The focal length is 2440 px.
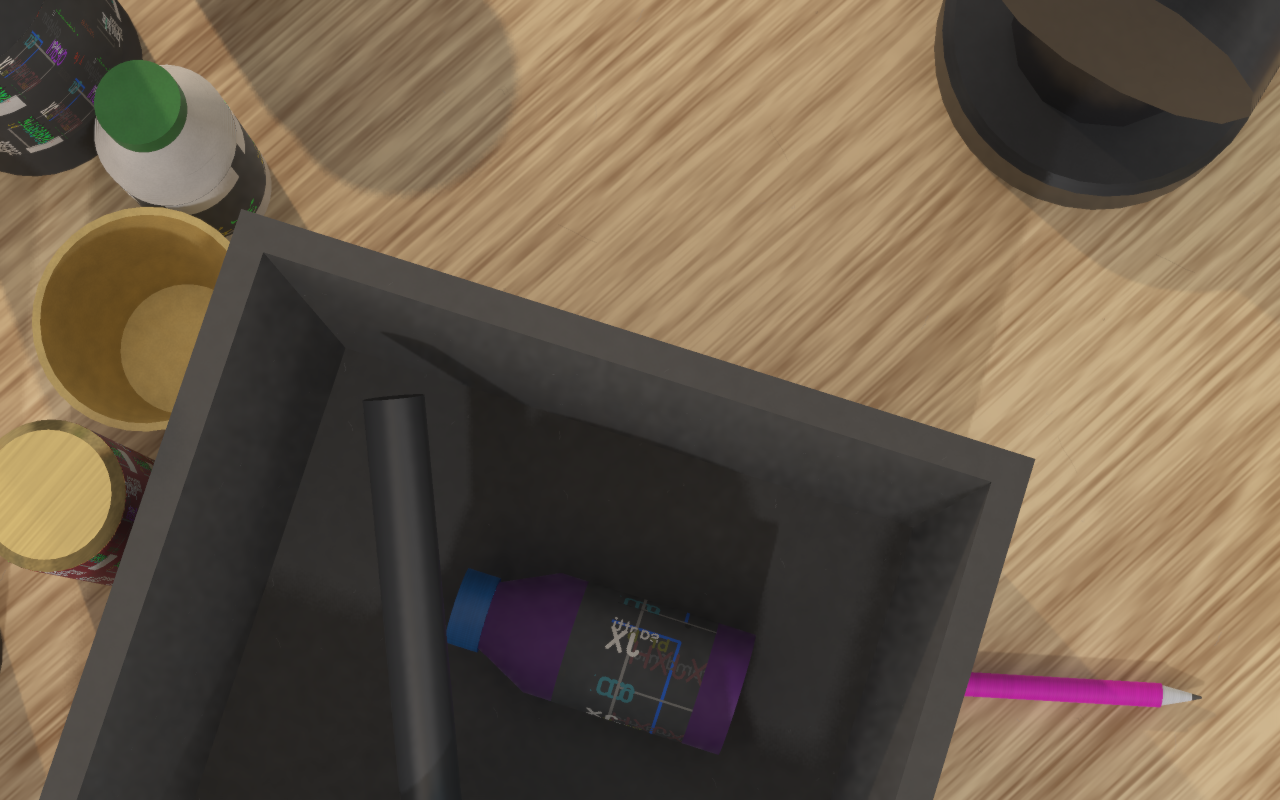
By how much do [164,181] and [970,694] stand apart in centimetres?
36.7

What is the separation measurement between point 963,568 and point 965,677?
0.034 metres

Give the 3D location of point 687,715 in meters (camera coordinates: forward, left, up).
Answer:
(0.920, -0.018, -0.119)

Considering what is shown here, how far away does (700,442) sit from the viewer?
910 mm

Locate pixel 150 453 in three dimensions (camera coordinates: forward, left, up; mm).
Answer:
(979, 196, -21)

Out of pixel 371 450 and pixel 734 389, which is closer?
pixel 734 389

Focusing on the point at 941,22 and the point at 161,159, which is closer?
the point at 161,159

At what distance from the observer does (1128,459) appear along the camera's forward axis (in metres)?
0.979

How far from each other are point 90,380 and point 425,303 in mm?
222

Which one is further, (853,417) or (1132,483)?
(1132,483)

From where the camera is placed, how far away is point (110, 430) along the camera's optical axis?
38.57 inches

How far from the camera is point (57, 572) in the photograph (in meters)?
0.849

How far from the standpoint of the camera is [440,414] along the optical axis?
0.978 m

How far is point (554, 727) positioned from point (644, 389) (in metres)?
0.210

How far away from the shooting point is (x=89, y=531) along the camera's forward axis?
841 mm

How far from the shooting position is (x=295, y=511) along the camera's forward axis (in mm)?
973

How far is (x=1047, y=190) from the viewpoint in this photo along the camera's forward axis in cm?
96.9
